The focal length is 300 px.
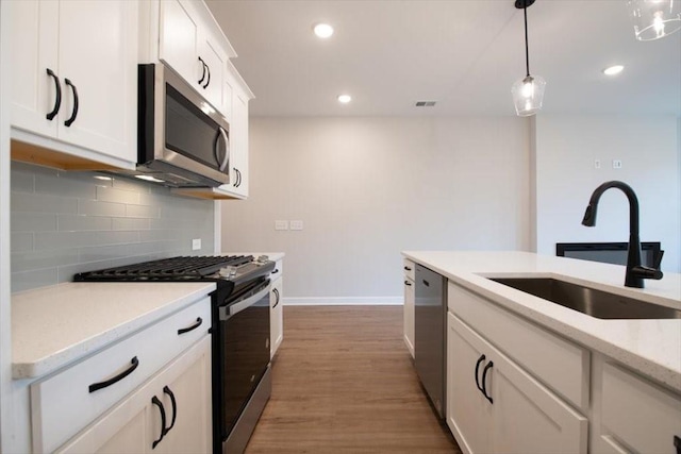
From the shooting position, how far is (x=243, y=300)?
4.57 ft

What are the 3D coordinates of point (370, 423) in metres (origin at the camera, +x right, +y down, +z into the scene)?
(0.17, 1.13, 1.71)

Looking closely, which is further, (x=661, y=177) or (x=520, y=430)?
(x=661, y=177)

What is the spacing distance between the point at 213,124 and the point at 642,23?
2.24 m

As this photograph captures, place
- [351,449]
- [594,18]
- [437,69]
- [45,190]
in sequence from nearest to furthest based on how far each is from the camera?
1. [45,190]
2. [351,449]
3. [594,18]
4. [437,69]

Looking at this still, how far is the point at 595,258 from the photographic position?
13.6ft

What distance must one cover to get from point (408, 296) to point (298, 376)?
3.42 feet

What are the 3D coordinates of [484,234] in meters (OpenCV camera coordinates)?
(2.07, 0.11, 4.29)

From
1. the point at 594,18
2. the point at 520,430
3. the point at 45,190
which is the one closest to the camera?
the point at 520,430

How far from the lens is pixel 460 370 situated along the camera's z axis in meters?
1.38

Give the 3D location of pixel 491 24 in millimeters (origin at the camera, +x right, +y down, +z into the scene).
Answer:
(1162, -1560, 2299)

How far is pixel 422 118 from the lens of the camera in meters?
4.24

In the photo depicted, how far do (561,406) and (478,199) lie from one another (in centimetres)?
393

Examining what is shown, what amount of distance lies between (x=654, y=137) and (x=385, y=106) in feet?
12.7

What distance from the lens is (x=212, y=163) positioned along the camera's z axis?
1.67 meters

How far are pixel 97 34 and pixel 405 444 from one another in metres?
2.18

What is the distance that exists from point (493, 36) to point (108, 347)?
3.12m

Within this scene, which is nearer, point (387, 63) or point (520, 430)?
point (520, 430)

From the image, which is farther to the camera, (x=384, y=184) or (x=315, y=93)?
(x=384, y=184)

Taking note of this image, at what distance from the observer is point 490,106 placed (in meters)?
3.90

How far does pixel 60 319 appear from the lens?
0.75 m

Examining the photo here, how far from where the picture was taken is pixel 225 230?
4.19m

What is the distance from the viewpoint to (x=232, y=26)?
7.52 ft
